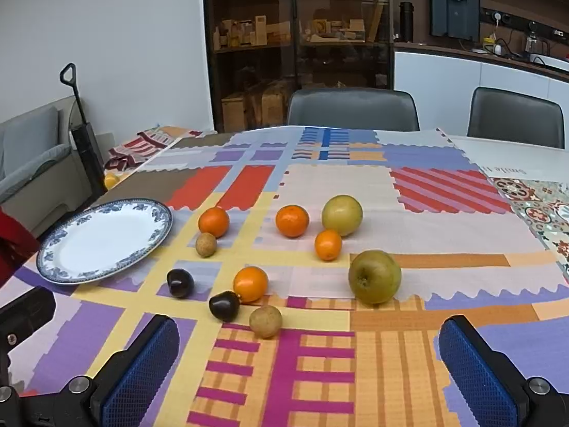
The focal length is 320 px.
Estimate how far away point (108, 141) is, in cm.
184.1
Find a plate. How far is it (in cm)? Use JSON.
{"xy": [46, 262], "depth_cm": 32.0}
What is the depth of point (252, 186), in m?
0.526
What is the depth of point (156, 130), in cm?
167.2
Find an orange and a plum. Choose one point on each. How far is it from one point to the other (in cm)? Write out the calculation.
Orange: at (250, 283), depth ≈ 28.5 cm
Plum: at (224, 305), depth ≈ 26.7 cm
Offset in the image plane ≈ 2.7 cm
Depth offset = 28.5 − 26.7 = 1.8 cm
Distance = √(offset in the image plane² + depth offset²) = √(2.7² + 1.8²) = 3.2 cm
